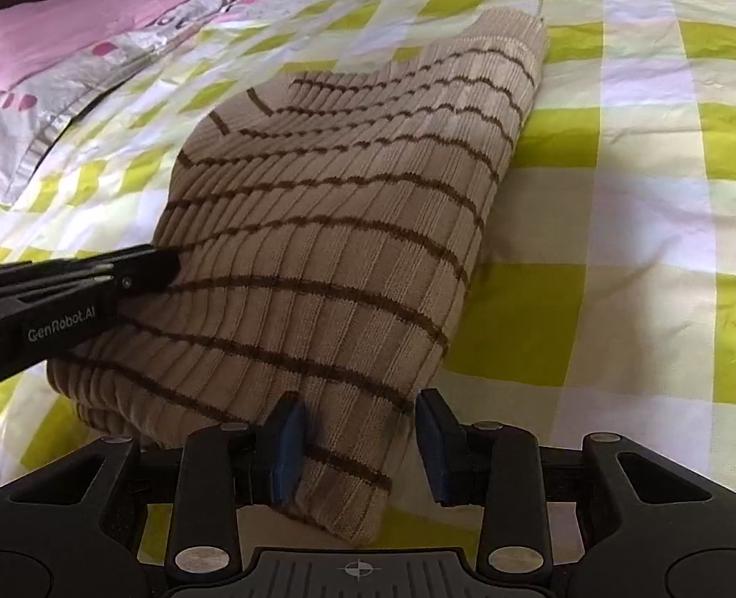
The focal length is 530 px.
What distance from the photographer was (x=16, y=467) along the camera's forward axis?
0.264 metres

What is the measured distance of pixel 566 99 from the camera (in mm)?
275

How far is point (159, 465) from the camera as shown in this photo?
86 mm

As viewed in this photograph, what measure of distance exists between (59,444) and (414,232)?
24.1cm

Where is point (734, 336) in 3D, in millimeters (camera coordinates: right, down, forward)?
(134, 15, 163)

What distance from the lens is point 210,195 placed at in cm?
24.9

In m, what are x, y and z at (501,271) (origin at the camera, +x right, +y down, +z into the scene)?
(0.056, -0.011, 0.222)

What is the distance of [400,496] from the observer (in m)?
0.166

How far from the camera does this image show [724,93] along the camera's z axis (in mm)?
232

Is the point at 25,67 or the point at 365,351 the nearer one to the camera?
the point at 365,351

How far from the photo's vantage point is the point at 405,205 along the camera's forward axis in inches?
6.51

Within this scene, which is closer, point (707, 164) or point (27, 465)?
point (707, 164)

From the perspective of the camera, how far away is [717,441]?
0.143 meters

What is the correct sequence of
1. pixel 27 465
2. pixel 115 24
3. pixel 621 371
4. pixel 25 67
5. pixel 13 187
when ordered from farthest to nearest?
pixel 115 24, pixel 25 67, pixel 13 187, pixel 27 465, pixel 621 371

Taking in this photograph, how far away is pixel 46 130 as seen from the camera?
2.043 ft

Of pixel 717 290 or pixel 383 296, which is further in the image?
pixel 717 290

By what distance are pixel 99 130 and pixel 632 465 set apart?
673 millimetres

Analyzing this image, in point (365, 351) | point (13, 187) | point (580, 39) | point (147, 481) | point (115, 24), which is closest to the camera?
point (147, 481)

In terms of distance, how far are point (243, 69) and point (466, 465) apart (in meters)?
0.509

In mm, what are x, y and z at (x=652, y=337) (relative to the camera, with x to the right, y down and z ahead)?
(104, 15, 176)

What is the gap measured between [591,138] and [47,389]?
354 millimetres

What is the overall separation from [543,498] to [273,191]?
169 millimetres

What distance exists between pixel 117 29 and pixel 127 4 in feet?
0.331
